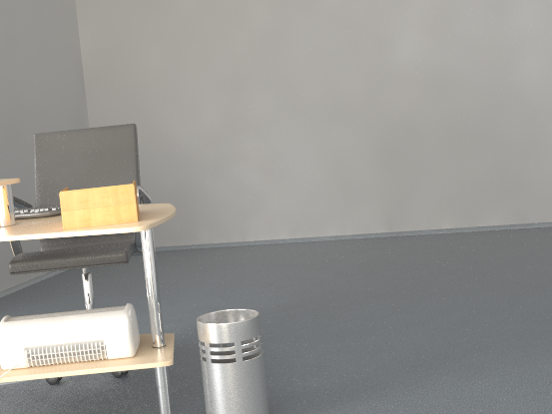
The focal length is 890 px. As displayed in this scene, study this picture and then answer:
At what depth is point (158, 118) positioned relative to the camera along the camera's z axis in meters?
7.30

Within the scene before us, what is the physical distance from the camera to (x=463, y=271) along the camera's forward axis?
17.2ft

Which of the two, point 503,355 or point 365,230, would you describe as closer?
point 503,355

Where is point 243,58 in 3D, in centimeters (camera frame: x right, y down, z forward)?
(-27, -120, 707)

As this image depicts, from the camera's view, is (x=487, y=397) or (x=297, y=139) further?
(x=297, y=139)

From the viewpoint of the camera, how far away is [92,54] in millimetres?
7358

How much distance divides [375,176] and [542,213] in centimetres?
126

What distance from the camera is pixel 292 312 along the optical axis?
459cm

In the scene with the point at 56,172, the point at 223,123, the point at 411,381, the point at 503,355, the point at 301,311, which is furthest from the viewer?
the point at 223,123

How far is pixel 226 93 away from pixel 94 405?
417 cm

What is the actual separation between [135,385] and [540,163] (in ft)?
13.6

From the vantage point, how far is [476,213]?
6.82 m

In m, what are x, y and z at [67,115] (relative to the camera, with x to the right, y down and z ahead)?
(-1.69, -0.74, 7.06)

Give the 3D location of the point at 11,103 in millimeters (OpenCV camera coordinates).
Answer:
(-1888, -740, 6204)

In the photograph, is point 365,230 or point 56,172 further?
point 365,230

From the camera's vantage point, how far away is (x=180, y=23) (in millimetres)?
7157

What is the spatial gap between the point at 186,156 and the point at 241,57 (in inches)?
36.7

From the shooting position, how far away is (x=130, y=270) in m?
6.49

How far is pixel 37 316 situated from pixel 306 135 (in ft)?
14.3

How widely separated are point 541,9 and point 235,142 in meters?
2.54

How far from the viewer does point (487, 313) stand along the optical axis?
420cm

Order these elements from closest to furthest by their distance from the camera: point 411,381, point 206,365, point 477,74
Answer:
point 206,365, point 411,381, point 477,74

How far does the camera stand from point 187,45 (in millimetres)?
7167
